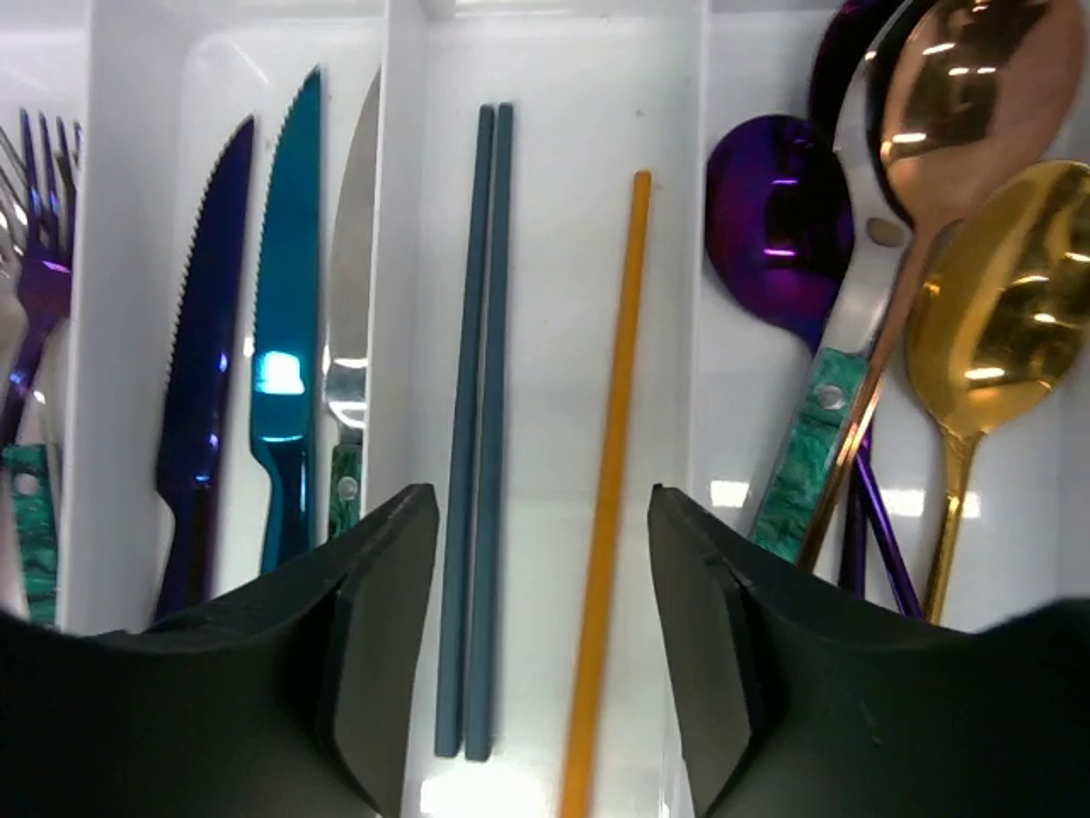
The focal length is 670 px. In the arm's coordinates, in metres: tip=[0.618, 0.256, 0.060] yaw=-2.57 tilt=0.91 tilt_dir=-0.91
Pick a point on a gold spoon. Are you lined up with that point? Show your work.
Gold spoon: at (997, 328)
Going straight down, the gripper lands at: (559, 486)
Gap right in the image ~ 0.106 m
Gap up in the image ~ 0.039 m
Image right, in the arm's axes = (cos(yaw), sin(yaw)) = (cos(-2.57), sin(-2.57)) = (-0.841, -0.541)
Image up, in the arm's axes = (-sin(yaw), cos(yaw)) = (0.541, -0.841)
Move = gap right * image right + gap up * image up = 0.106 * (-0.841, -0.541) + 0.039 * (0.541, -0.841) = (-0.068, -0.090) m
Target = tip + move = (0.618, 0.256) + (-0.068, -0.090) = (0.550, 0.166) m
Length of the move = sqrt((-0.068)**2 + (-0.090)**2) = 0.113 m
Lined up (within 0.02 m)? 0.113 >= 0.02, so no
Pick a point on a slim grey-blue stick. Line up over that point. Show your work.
Slim grey-blue stick: at (464, 450)
Going straight down, the gripper lands at: (559, 486)
Gap right in the image ~ -0.028 m
Gap up in the image ~ 0.011 m
Image right, in the arm's axes = (cos(yaw), sin(yaw)) = (cos(-2.57), sin(-2.57)) = (-0.841, -0.541)
Image up, in the arm's axes = (-sin(yaw), cos(yaw)) = (0.541, -0.841)
Move = gap right * image right + gap up * image up = -0.028 * (-0.841, -0.541) + 0.011 * (0.541, -0.841) = (0.029, 0.006) m
Target = tip + move = (0.618, 0.256) + (0.029, 0.006) = (0.647, 0.262) m
Length of the move = sqrt(0.029**2 + 0.006**2) = 0.030 m
Lined up to begin with (within 0.02 m)? 0.030 >= 0.02, so no
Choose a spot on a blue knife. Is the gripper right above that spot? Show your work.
Blue knife: at (285, 324)
Going straight down, the gripper lands at: (559, 486)
Gap right in the image ~ -0.082 m
Gap up in the image ~ 0.048 m
Image right, in the arm's axes = (cos(yaw), sin(yaw)) = (cos(-2.57), sin(-2.57)) = (-0.841, -0.541)
Image up, in the arm's axes = (-sin(yaw), cos(yaw)) = (0.541, -0.841)
Move = gap right * image right + gap up * image up = -0.082 * (-0.841, -0.541) + 0.048 * (0.541, -0.841) = (0.095, 0.004) m
Target = tip + move = (0.618, 0.256) + (0.095, 0.004) = (0.713, 0.260) m
Length of the move = sqrt(0.095**2 + 0.004**2) = 0.095 m
Lined up (within 0.02 m)? 0.095 >= 0.02, so no
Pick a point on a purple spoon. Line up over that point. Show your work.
Purple spoon: at (777, 220)
Going straight down, the gripper lands at: (559, 486)
Gap right in the image ~ 0.057 m
Gap up in the image ~ 0.068 m
Image right, in the arm's axes = (cos(yaw), sin(yaw)) = (cos(-2.57), sin(-2.57)) = (-0.841, -0.541)
Image up, in the arm's axes = (-sin(yaw), cos(yaw)) = (0.541, -0.841)
Move = gap right * image right + gap up * image up = 0.057 * (-0.841, -0.541) + 0.068 * (0.541, -0.841) = (-0.011, -0.088) m
Target = tip + move = (0.618, 0.256) + (-0.011, -0.088) = (0.607, 0.168) m
Length of the move = sqrt((-0.011)**2 + (-0.088)**2) = 0.089 m
Lined up to begin with (within 0.02 m)? 0.089 >= 0.02, so no
